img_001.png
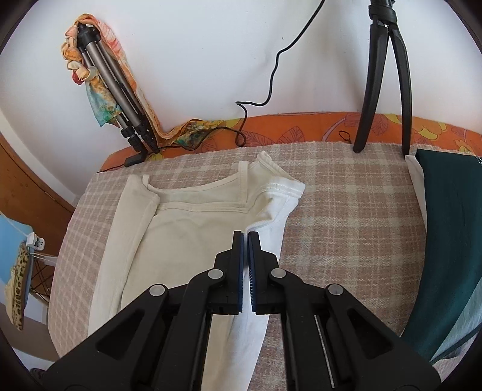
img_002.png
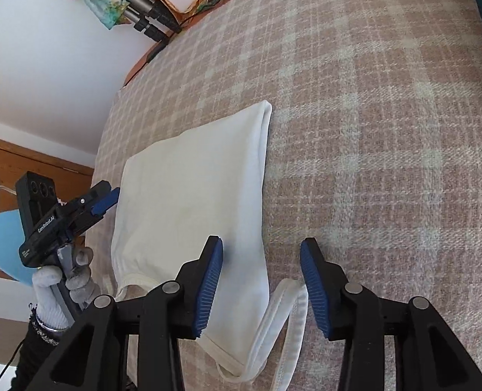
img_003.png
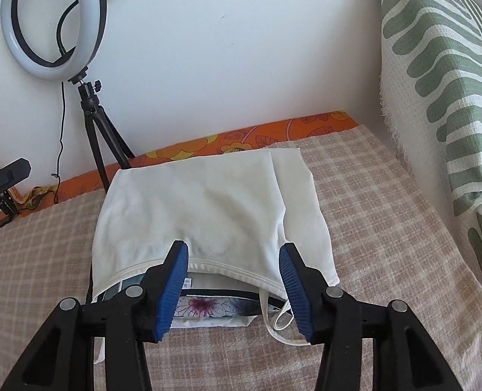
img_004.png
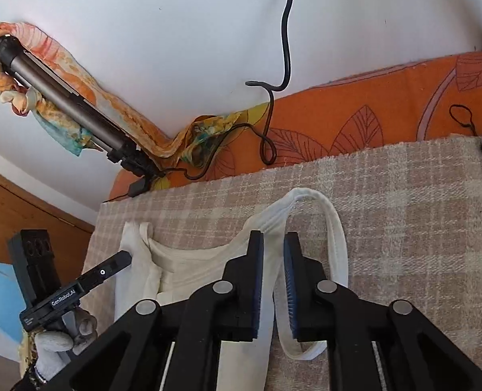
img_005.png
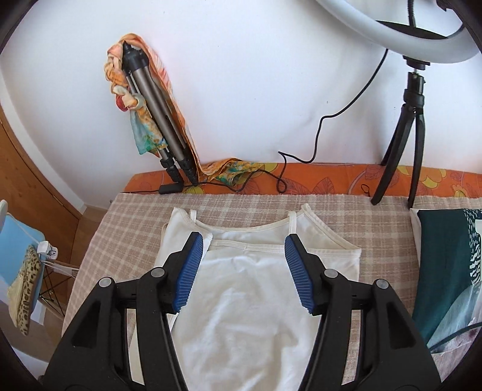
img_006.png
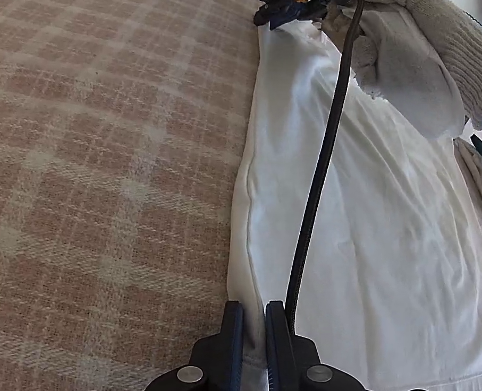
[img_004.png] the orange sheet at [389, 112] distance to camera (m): 0.14
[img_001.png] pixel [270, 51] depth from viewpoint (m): 0.20
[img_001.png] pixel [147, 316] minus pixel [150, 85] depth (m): -0.23
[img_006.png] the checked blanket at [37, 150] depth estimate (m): 0.13
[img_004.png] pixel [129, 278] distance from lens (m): 0.24
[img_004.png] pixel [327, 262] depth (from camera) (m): 0.13
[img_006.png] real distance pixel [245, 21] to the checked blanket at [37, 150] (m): 0.27
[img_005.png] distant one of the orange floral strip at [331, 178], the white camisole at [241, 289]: orange floral strip
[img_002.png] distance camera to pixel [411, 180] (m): 0.09
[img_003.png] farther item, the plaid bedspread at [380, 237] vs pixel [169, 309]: plaid bedspread at [380, 237]
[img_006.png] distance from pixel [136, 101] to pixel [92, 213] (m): 0.08
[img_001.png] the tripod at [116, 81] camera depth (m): 0.22
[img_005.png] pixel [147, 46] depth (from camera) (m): 0.21
